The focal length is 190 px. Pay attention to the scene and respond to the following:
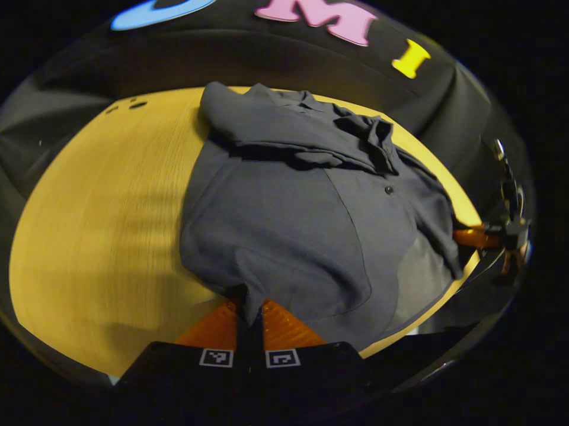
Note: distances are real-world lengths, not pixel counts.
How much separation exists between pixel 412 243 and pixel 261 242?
0.20m

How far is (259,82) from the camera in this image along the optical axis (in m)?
0.47

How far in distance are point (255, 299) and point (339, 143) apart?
0.821 feet

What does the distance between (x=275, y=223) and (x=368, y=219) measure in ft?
0.39

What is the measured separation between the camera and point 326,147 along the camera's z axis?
23.2cm

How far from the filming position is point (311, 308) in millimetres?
142

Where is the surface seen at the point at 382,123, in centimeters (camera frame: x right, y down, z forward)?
(19.1, -18.5, 28.3)

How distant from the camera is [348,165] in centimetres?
27.2

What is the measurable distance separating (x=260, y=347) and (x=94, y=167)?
337 mm

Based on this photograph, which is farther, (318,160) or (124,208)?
(318,160)

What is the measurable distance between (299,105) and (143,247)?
0.47 meters

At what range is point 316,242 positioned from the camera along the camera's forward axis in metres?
0.18

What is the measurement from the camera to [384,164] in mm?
269

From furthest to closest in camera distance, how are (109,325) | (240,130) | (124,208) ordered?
(240,130) > (124,208) > (109,325)

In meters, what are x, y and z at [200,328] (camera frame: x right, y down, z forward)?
(-0.044, 0.075, 0.081)

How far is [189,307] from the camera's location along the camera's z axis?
121mm

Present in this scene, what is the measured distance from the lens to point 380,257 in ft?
0.62

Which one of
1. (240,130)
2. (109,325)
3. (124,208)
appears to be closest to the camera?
(109,325)

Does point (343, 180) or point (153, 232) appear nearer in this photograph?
point (153, 232)

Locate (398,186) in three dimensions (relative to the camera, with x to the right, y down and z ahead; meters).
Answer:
(0.198, -0.053, 0.284)

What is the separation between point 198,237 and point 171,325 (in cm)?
9.3

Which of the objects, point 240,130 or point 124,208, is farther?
point 240,130

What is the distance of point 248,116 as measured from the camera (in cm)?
22.8
